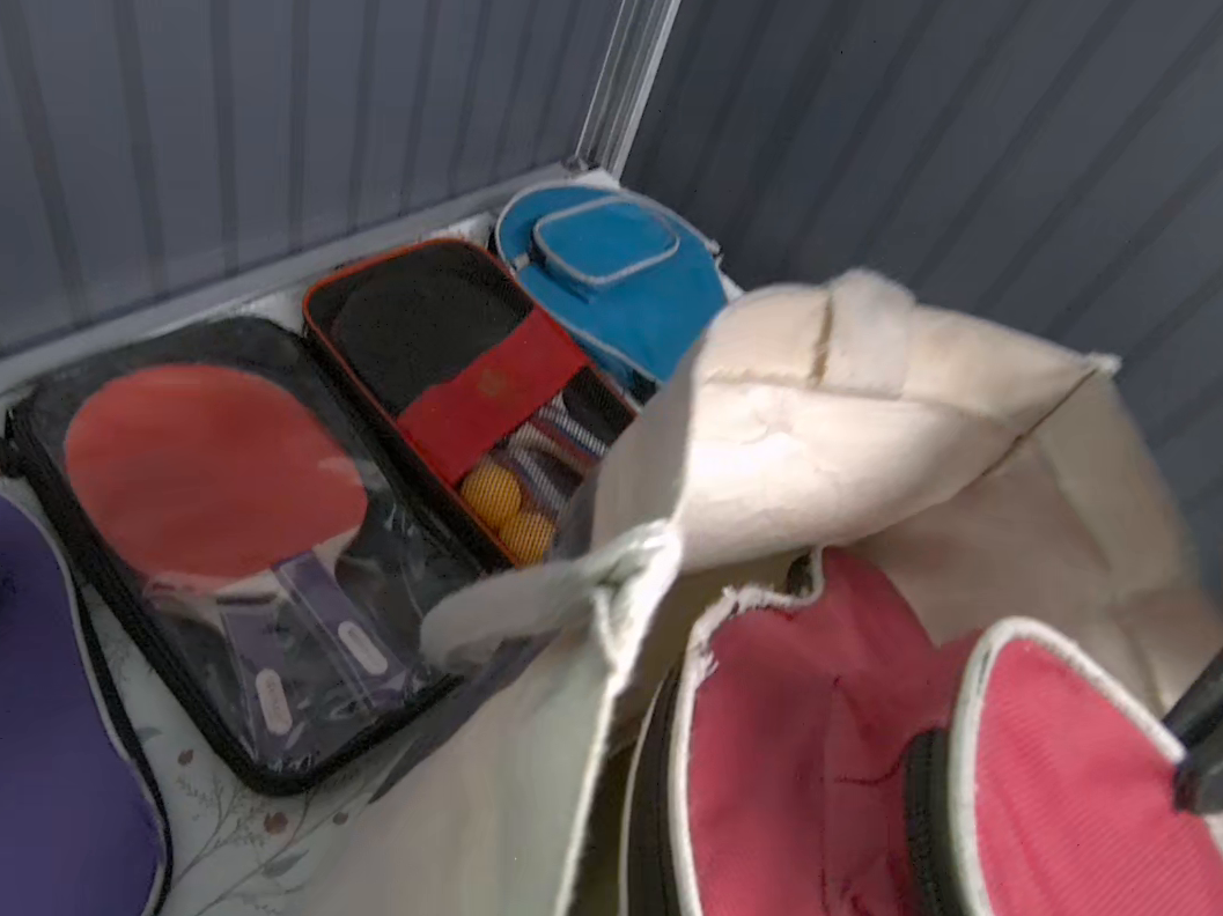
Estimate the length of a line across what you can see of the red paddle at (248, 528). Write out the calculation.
Actual size ≈ 24.2 cm
Edge pixels: (135, 372), (379, 707)
Size in pixels = √((379 - 135)² + (707 - 372)²) = 414 px
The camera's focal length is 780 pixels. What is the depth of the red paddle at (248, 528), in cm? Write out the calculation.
Distance from the camera = focal length × actual size / size in pixels = 780 × 24.2 / 414 = 45.6 cm
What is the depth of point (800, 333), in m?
0.198
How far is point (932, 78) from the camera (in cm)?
61.6
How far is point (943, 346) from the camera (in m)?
0.211
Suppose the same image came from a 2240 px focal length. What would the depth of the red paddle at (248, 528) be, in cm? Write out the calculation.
Distance from the camera = focal length × actual size / size in pixels = 2240 × 24.2 / 414 = 130.9 cm
